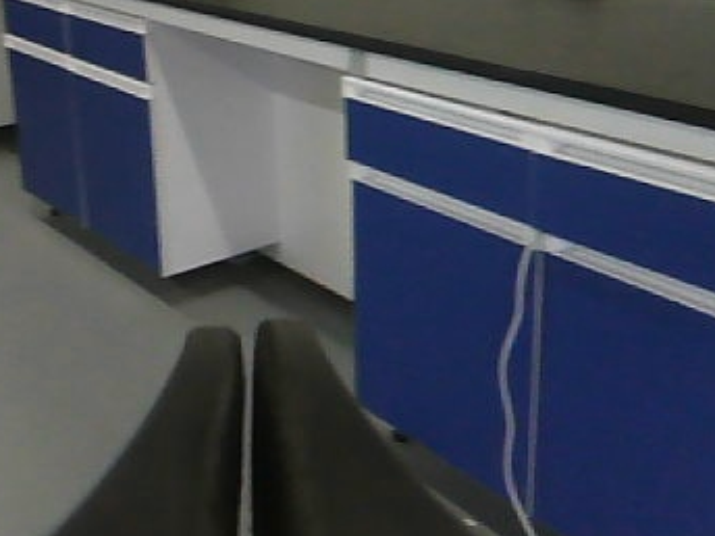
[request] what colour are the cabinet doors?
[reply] dark blue
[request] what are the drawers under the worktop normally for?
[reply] storing things
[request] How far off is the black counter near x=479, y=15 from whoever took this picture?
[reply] 171 cm
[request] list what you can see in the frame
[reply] A lab-style bench with cabinets and drawers, a hanging cord, a grey floor and the dark gripper fingers.
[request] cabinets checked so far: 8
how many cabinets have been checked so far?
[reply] 8 cabinets
